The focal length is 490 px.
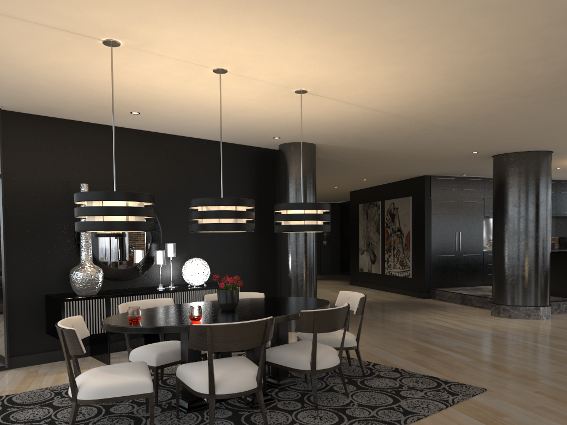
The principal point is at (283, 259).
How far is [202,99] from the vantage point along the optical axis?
15.8ft

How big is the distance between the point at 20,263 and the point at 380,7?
4402mm

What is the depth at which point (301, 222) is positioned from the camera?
4433mm

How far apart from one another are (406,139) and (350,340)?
11.4 feet

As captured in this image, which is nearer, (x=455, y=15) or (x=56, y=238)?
(x=455, y=15)

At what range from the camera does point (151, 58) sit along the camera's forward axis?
3.72 metres

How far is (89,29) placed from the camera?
3.20 m

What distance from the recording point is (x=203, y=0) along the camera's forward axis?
2.83 m

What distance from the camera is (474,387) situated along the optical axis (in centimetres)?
435

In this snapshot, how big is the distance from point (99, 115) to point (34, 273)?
6.15ft

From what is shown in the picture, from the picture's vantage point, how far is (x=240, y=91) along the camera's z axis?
456 centimetres

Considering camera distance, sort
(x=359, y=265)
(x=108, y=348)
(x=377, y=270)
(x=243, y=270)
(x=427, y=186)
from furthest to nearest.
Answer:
(x=359, y=265) → (x=377, y=270) → (x=427, y=186) → (x=243, y=270) → (x=108, y=348)

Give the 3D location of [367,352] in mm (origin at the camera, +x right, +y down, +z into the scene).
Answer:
(1003, 1105, 5807)

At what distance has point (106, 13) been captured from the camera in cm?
298

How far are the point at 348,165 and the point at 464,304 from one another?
3.64m

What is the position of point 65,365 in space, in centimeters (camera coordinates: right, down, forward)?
(-237, 116, 533)

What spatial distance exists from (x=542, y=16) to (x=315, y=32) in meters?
1.44

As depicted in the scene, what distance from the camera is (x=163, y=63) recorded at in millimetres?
3824

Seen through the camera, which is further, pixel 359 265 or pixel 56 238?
pixel 359 265

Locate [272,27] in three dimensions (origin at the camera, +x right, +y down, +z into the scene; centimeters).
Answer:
(-7, -152, 320)

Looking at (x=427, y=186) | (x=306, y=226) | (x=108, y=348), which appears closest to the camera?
(x=306, y=226)

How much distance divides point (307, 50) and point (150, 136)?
319 centimetres

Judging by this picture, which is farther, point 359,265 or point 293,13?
point 359,265
